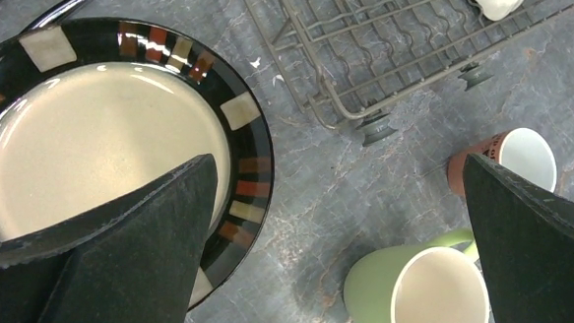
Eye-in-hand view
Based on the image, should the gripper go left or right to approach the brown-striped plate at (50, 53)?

left

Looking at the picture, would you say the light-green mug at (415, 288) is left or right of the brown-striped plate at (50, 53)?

right

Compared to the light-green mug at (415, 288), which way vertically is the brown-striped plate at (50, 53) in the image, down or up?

up

